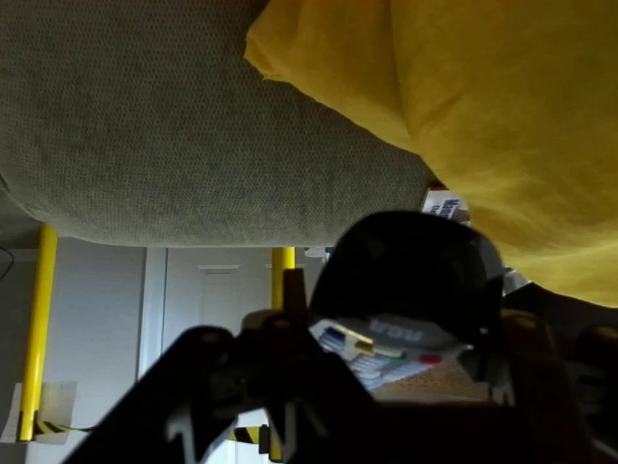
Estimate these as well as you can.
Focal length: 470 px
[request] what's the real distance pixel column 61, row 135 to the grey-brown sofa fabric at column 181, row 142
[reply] 3.3 inches
